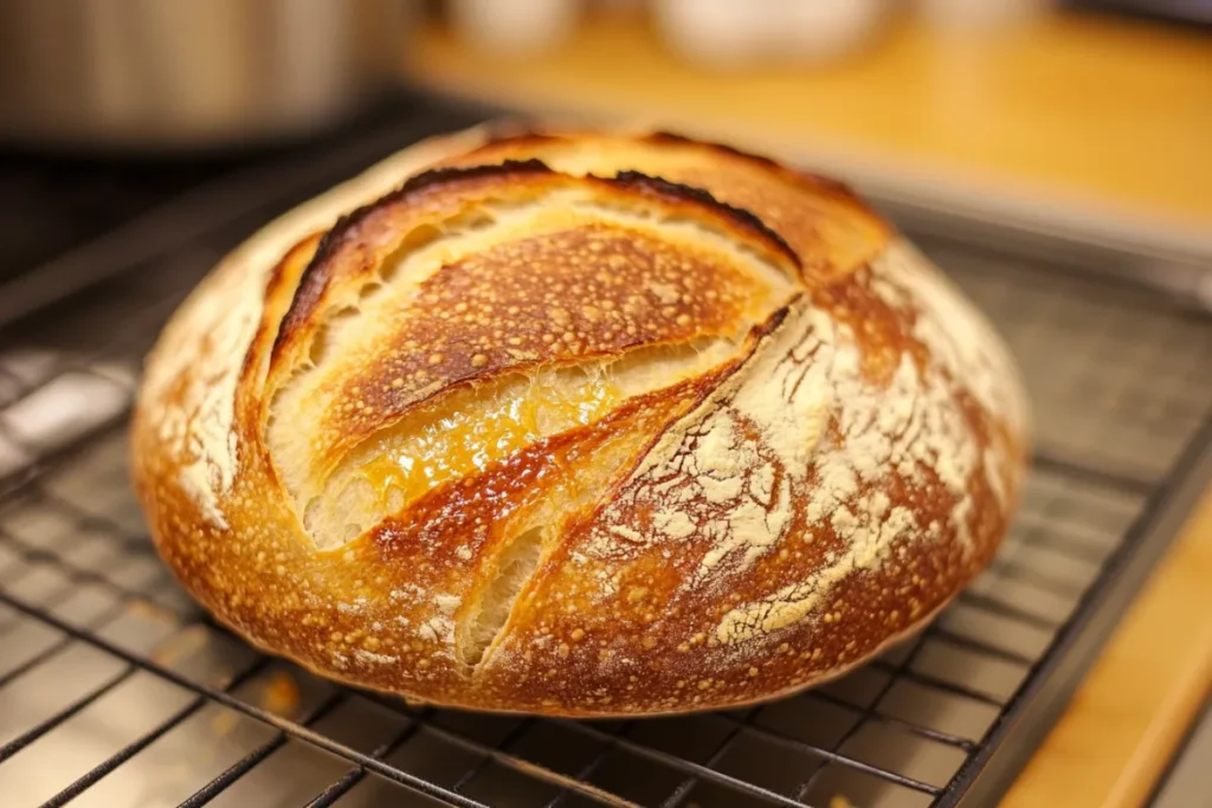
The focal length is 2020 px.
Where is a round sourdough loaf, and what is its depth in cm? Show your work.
Location: (581, 426)
Edges: (139, 426), (1023, 426)
Apparent span = 1023 − 139 = 884 px
Real span ≈ 22.5 cm
Depth = focal length × real span ÷ apparent span = 2020 × 22.5 ÷ 884 = 51.4 cm
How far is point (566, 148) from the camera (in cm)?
58.8
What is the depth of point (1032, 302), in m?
0.74
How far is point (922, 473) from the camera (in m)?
0.53
